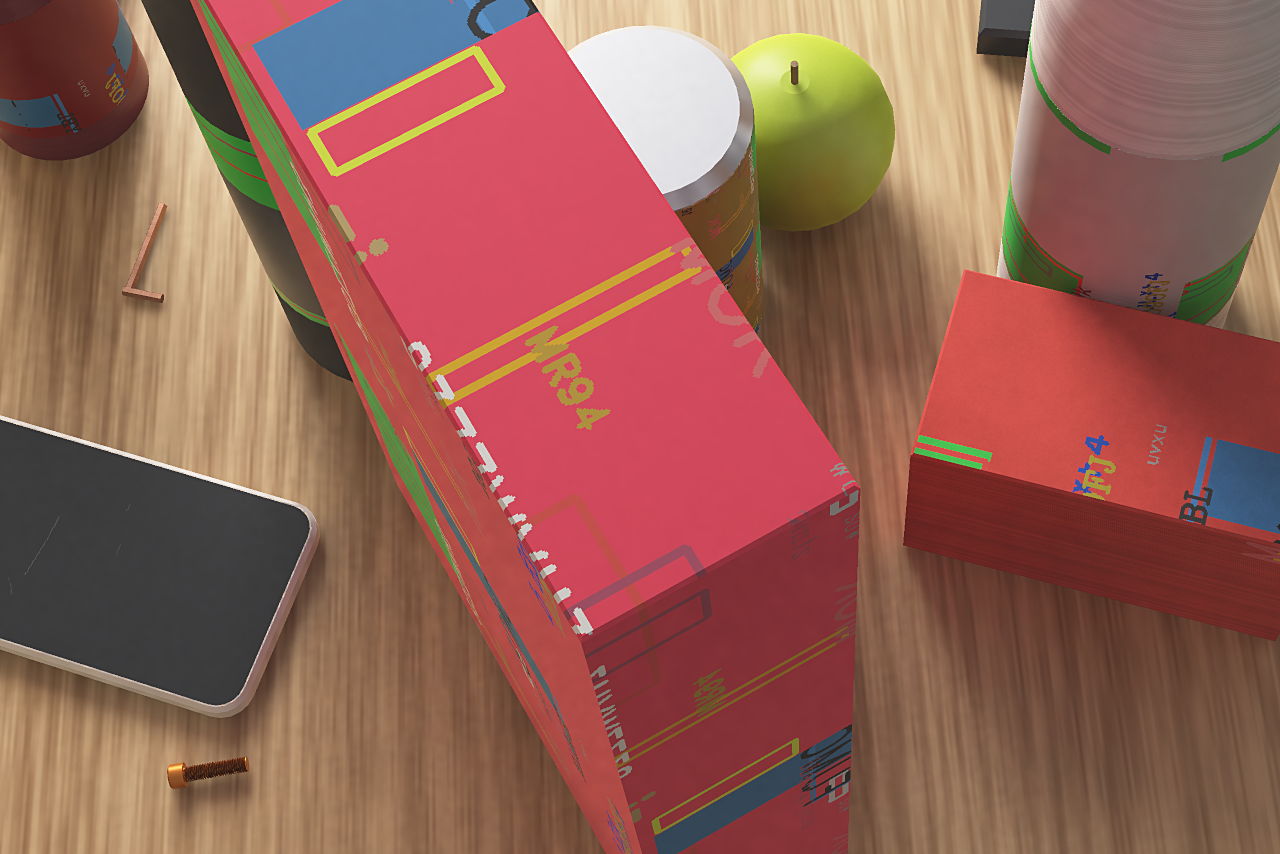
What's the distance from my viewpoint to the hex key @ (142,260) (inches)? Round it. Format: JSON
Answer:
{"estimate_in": 31}
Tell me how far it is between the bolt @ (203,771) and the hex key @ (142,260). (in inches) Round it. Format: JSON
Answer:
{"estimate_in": 7}
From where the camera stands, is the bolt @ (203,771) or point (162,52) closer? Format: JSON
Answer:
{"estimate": "bolt @ (203,771)"}
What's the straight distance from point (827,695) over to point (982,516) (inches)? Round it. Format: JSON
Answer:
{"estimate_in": 8}
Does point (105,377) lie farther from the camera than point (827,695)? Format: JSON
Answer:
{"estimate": true}
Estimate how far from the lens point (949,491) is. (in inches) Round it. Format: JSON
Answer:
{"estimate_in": 26}
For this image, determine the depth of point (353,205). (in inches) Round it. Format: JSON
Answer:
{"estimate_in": 17}
